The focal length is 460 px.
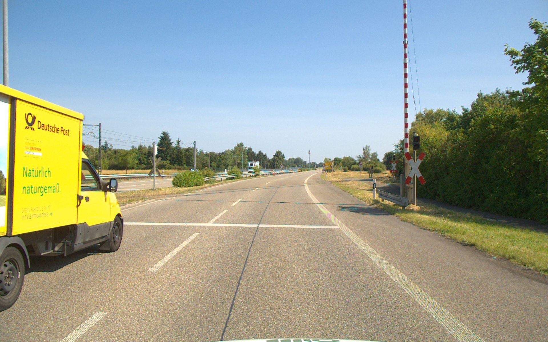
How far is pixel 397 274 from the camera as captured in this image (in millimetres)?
6847

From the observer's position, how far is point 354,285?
19.9 feet

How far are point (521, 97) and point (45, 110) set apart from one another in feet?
65.5

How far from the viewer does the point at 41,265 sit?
554 centimetres

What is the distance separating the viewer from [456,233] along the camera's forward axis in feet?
35.6

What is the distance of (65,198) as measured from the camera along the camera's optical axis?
628 centimetres

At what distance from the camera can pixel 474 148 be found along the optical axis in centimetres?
2258

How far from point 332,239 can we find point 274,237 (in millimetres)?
1285

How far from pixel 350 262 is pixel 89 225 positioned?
4171 millimetres

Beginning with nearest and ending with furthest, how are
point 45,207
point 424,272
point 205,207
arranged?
point 45,207
point 424,272
point 205,207

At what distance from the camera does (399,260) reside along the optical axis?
7813 mm

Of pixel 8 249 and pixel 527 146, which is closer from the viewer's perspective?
pixel 8 249

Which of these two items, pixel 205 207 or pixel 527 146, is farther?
pixel 527 146

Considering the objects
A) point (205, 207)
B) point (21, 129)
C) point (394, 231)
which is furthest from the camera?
point (205, 207)

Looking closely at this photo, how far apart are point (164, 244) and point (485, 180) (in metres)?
17.6

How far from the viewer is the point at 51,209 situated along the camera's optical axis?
5803mm

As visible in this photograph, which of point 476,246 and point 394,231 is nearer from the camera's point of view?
point 476,246

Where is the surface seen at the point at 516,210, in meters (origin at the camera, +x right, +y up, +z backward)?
(9.53, -1.60, -18.44)

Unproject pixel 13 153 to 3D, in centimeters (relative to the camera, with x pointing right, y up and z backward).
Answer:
(-276, 15, -480)

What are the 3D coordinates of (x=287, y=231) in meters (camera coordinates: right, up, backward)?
(0.21, -1.48, -11.30)

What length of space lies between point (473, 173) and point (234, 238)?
56.6 ft

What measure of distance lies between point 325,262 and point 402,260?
4.41 ft

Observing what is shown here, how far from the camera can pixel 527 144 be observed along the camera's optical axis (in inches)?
726
